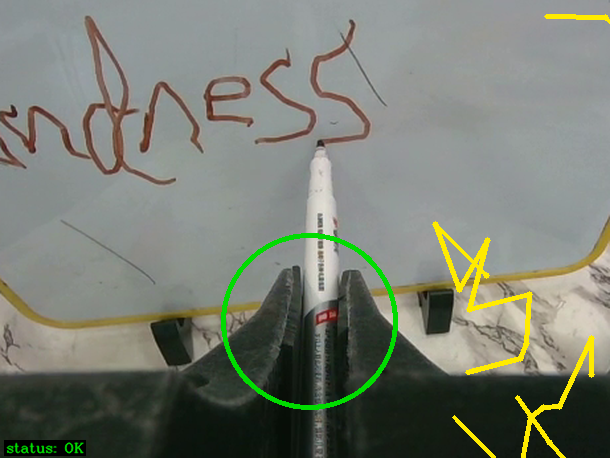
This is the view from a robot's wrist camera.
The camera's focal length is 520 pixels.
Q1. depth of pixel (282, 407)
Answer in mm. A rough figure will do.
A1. around 81 mm

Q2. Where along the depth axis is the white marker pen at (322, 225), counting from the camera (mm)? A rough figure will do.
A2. around 154 mm

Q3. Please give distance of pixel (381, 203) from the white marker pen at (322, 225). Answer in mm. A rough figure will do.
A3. around 71 mm

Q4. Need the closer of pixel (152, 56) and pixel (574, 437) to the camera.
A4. pixel (574, 437)

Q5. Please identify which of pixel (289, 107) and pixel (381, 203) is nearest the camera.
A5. pixel (289, 107)

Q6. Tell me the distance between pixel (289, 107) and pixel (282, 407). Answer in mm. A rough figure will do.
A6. around 120 mm

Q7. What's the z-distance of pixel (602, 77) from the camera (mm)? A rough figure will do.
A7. around 170 mm

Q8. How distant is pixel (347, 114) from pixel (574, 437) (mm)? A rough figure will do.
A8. around 161 mm

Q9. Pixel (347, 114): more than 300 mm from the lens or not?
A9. no

